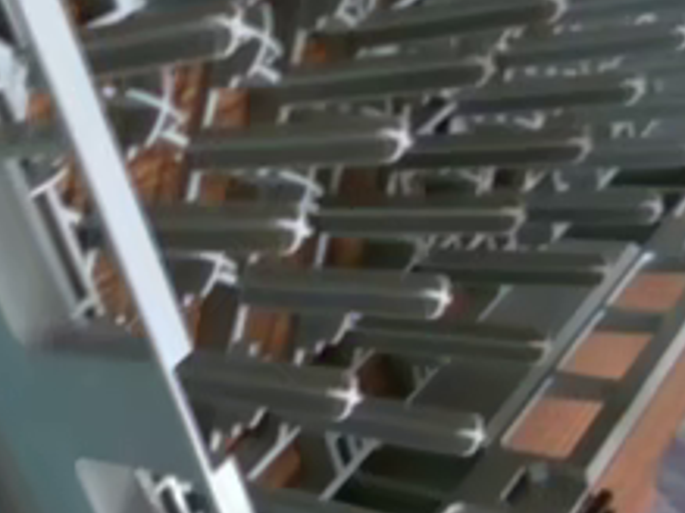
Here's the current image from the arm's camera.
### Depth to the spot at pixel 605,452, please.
40.5 centimetres

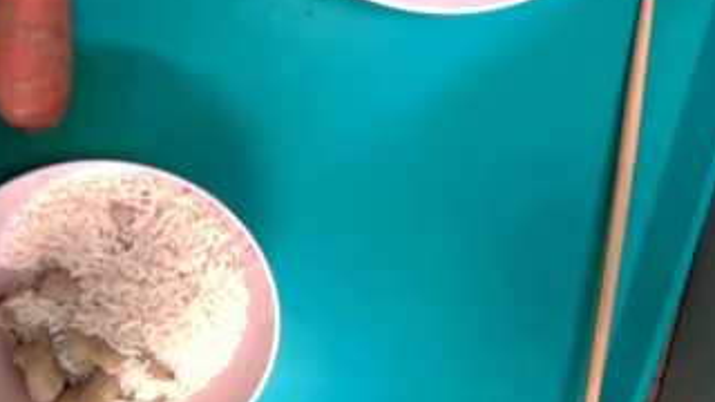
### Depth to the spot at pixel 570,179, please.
32.0 centimetres

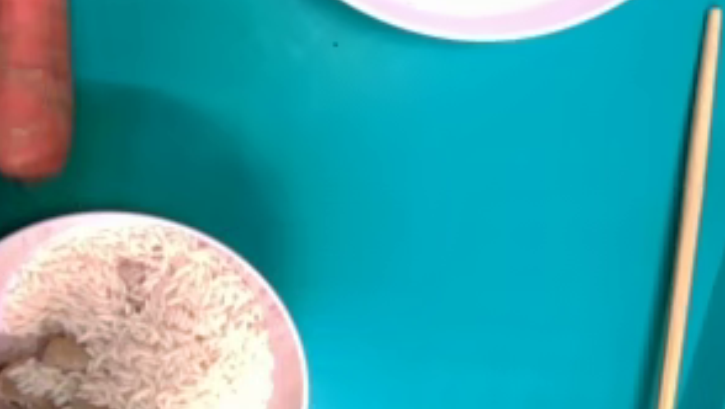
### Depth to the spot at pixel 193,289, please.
27.0 centimetres

